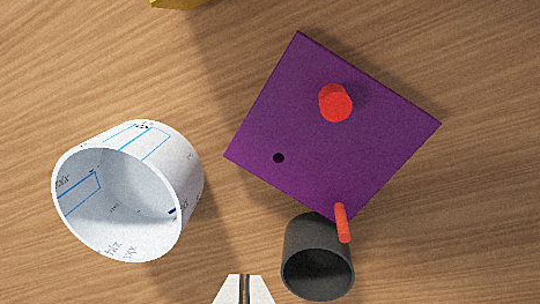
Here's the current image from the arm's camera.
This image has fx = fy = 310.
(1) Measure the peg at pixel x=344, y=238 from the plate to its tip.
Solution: 21 millimetres.
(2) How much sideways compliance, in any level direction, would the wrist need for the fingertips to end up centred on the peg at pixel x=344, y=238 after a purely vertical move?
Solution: 36 millimetres.
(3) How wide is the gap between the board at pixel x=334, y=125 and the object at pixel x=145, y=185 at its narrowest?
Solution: 17 millimetres.
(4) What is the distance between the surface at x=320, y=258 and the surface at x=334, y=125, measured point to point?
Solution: 72 millimetres.
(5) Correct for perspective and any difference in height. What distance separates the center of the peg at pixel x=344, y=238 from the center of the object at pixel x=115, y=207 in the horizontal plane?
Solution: 92 millimetres.
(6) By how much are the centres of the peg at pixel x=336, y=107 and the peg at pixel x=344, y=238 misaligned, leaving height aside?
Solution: 47 millimetres.
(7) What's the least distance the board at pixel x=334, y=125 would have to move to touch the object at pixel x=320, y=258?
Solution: 4 millimetres.
